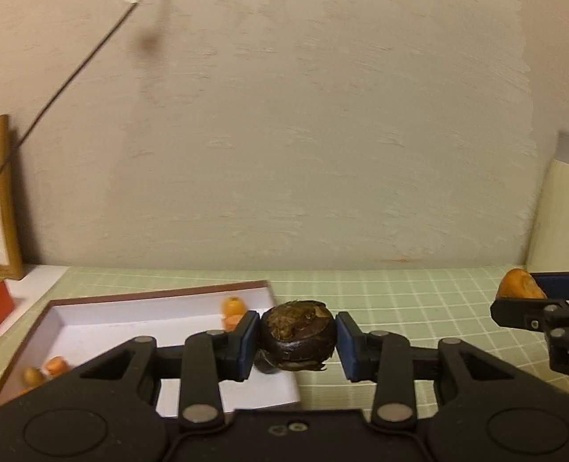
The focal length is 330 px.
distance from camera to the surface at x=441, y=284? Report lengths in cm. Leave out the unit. 48
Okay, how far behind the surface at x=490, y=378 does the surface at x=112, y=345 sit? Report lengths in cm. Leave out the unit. 30
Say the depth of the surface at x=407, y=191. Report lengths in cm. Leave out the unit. 51
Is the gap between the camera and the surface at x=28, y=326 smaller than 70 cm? yes
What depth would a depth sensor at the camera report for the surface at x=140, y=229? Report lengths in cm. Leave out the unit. 57
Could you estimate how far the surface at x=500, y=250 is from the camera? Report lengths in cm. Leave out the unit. 53
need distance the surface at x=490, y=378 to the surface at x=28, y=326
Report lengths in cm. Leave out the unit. 57
